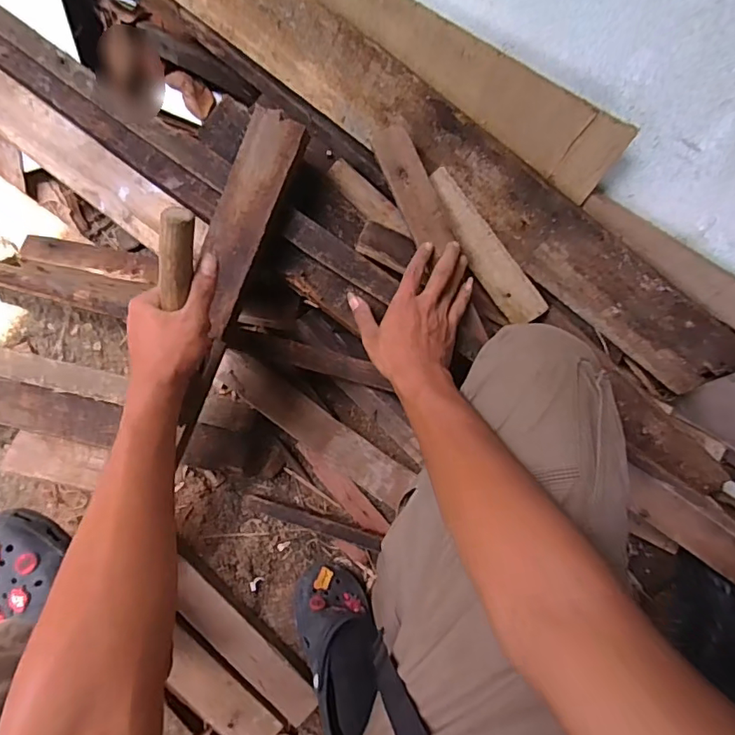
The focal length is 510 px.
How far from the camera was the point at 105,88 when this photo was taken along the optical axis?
0.580 m

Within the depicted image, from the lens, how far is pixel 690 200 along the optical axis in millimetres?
564

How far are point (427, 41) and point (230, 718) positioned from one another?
858 millimetres

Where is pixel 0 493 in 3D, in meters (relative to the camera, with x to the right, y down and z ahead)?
(-0.508, 0.175, 0.704)

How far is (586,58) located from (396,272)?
11.60 inches

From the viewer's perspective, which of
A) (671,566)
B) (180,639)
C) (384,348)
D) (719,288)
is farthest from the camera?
(671,566)

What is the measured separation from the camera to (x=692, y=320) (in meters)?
0.587

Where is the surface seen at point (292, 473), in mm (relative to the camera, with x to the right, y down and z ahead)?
(-110, 156, 747)

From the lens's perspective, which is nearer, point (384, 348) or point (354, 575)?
point (384, 348)

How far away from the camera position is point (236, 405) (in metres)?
0.687

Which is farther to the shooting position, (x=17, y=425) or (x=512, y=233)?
(x=17, y=425)

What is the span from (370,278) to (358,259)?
0.025 metres

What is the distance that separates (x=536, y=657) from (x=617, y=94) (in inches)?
21.48

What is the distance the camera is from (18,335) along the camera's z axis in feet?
2.392

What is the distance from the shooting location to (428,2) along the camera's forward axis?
54.3cm

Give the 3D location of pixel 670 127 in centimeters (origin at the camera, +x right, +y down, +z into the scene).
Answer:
(32.1, -25.4, 53.8)

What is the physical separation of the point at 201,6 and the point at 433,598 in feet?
2.265

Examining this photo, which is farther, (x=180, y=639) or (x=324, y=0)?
(x=180, y=639)

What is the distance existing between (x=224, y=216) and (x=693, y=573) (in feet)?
2.536

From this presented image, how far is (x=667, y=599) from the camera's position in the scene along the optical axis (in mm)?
725

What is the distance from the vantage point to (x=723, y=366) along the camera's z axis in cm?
60.9

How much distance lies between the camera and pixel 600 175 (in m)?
0.554

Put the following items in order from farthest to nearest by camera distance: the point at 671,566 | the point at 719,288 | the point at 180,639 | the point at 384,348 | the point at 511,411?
the point at 671,566 → the point at 180,639 → the point at 719,288 → the point at 384,348 → the point at 511,411
